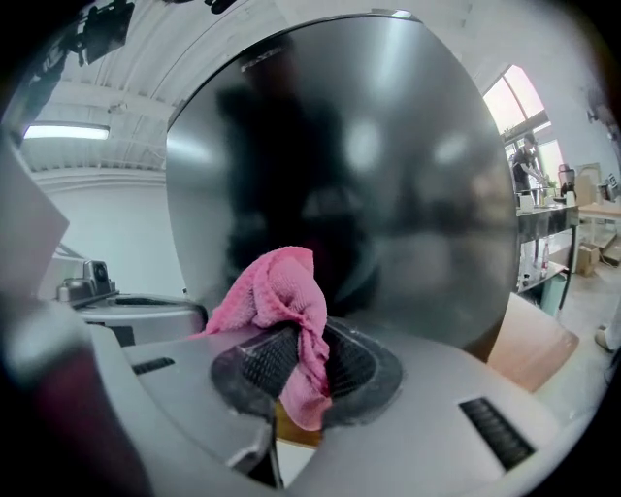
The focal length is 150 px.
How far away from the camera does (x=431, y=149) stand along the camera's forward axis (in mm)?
78
